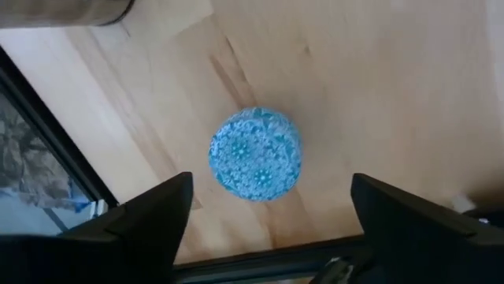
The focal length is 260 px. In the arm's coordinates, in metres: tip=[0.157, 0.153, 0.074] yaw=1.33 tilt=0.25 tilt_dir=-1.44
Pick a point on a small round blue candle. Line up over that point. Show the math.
Small round blue candle: at (255, 154)
Spot straight below the gripper: (286, 141)
Offset right in the picture ≈ -0.018 m
Offset up in the picture ≈ -0.010 m
Picture right, in the arm's axes = (cos(yaw), sin(yaw)) = (cos(1.33), sin(1.33)) = (0.238, 0.971)
Picture up, in the arm's axes = (-sin(yaw), cos(yaw)) = (-0.971, 0.238)
Move = offset right × picture right + offset up × picture up = -0.018 × (0.238, 0.971) + (-0.010) × (-0.971, 0.238) = (0.005, -0.020) m
Goal = tip + move = (0.157, 0.153) + (0.005, -0.020) = (0.162, 0.133) m
Length of the move = √(0.005² + (-0.020)²) = 0.021 m
Lined up before moving (within 0.02 m)? 0.021 ≥ 0.02, so no
